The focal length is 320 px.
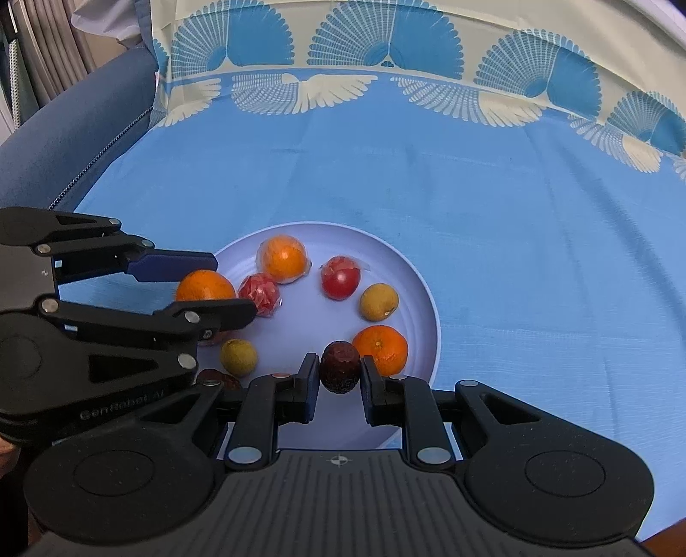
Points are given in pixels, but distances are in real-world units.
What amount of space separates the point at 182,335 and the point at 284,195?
0.248m

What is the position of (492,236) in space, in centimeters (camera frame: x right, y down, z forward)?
(14.2, -4.7, 27.5)

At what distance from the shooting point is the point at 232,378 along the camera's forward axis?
204 millimetres

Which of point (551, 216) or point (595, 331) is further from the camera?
point (551, 216)

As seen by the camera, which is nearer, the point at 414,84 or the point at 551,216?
the point at 551,216

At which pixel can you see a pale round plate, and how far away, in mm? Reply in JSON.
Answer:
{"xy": [412, 274], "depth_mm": 227}

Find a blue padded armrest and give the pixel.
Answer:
(73, 146)

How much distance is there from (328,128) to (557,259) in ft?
1.070

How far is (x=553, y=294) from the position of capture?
0.234 meters

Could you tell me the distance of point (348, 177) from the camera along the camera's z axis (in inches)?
13.23

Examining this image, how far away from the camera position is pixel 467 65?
431mm

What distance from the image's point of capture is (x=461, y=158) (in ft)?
1.129

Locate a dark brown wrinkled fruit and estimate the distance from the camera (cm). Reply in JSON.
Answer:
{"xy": [340, 372], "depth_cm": 13.4}

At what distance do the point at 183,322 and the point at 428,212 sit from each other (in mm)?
248

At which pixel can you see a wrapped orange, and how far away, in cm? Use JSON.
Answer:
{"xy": [283, 259], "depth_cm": 23.8}

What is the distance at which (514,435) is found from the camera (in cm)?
5.9

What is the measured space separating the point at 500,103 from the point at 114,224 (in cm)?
55.3

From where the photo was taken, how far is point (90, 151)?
1.212 ft

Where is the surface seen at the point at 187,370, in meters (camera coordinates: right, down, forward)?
(-0.053, 0.029, 0.100)

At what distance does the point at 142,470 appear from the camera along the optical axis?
46 mm

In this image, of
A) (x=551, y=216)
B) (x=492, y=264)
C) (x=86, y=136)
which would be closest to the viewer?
(x=492, y=264)
